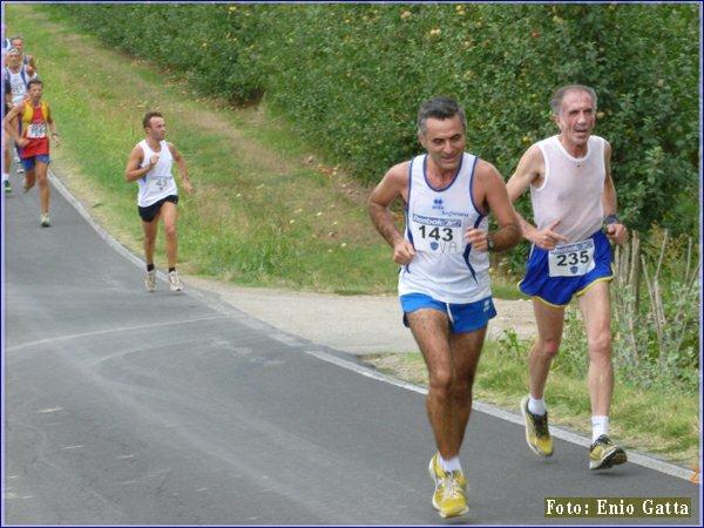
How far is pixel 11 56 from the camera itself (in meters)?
50.6

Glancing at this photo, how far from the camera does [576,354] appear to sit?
24453 mm

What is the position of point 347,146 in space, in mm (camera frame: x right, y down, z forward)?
(-69, -1980, 53906)

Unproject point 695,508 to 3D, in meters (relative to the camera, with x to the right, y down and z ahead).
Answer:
(1.59, 1.14, 14.90)

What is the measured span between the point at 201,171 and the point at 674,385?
35595 millimetres

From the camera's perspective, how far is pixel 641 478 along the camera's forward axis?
16.3 m

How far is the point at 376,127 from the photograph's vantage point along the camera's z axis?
51.3m

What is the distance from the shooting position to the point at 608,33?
1375 inches

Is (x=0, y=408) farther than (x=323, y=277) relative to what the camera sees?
No

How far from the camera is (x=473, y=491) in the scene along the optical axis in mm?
16234

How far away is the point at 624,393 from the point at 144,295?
14237 millimetres

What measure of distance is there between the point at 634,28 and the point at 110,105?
110 ft

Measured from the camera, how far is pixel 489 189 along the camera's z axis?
616 inches

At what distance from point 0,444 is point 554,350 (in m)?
3.48

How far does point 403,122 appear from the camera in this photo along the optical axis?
51.4 metres

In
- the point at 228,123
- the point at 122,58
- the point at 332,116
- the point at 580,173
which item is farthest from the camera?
the point at 122,58

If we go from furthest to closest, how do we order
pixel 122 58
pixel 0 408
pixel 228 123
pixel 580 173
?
pixel 122 58 > pixel 228 123 > pixel 0 408 > pixel 580 173

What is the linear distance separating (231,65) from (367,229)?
15.7 metres

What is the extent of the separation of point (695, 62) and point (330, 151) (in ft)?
73.4

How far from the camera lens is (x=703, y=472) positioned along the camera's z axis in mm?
16375

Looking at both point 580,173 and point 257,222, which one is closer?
point 580,173

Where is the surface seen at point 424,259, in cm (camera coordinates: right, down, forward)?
(36, -2, 1590)

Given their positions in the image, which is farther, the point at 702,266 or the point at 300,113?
the point at 300,113
